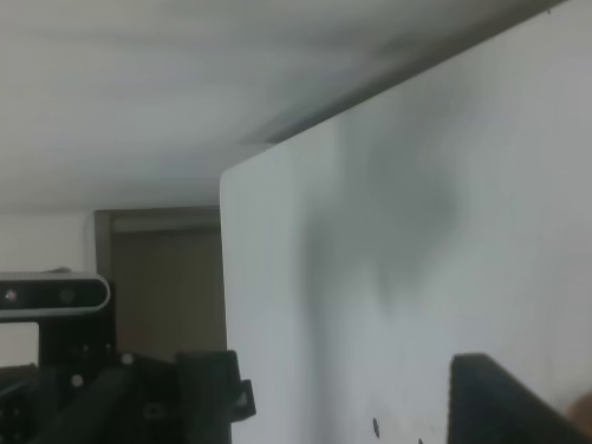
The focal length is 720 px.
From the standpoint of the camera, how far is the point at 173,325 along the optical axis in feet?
3.475

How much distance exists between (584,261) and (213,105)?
0.967ft

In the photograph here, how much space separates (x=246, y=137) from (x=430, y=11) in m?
0.261

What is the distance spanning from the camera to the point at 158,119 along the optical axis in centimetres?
52.0

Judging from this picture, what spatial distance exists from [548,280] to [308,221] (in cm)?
26.9

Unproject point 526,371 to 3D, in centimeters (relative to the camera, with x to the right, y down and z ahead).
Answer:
(9.6, 6.2, 30.8)

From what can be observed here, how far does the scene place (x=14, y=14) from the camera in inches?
12.26

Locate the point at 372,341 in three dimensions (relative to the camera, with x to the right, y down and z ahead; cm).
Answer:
(4.8, 7.4, 45.1)

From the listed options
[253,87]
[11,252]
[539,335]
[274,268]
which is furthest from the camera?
[11,252]

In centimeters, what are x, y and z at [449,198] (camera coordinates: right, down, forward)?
(7.7, -1.2, 36.3)

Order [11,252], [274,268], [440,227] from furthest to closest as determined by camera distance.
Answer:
[11,252] > [274,268] > [440,227]

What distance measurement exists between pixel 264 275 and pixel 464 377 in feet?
1.822

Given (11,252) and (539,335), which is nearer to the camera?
(539,335)

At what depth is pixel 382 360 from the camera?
0.439 metres

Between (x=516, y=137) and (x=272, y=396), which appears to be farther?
(x=272, y=396)

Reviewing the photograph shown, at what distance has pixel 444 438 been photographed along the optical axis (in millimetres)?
374

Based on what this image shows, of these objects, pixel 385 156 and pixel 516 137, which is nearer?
pixel 516 137

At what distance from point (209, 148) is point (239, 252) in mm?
138

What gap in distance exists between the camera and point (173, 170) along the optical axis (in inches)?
28.35

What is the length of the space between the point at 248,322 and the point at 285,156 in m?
0.195

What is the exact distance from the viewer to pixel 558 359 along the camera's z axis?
29.0 centimetres

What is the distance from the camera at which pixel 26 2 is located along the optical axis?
30.1 centimetres

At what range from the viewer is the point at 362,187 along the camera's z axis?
459 millimetres
